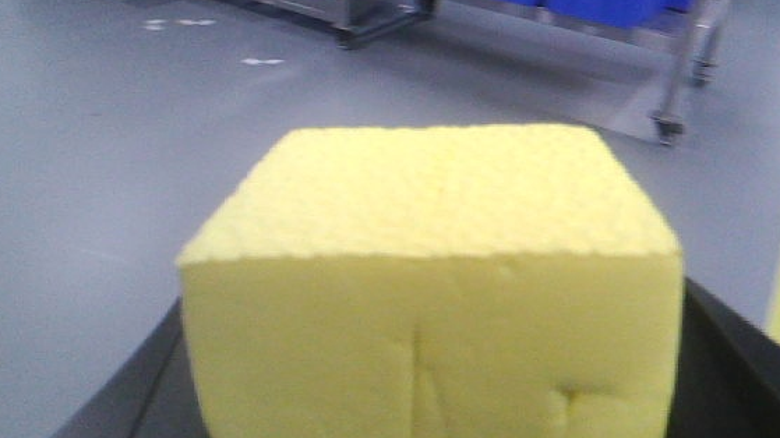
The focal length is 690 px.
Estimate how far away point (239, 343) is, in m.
0.078
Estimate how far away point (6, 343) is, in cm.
137.7
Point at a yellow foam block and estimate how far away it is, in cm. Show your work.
Pixel: (434, 314)
Edge pixels: (182, 309), (681, 309)
Apparent size = 681 - 182 = 499 px
Real size ≈ 5.7 cm
Distance from the camera = focal length × real size / apparent size = 690 × 5.7 / 499 = 7.9 cm
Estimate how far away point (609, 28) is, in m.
2.308
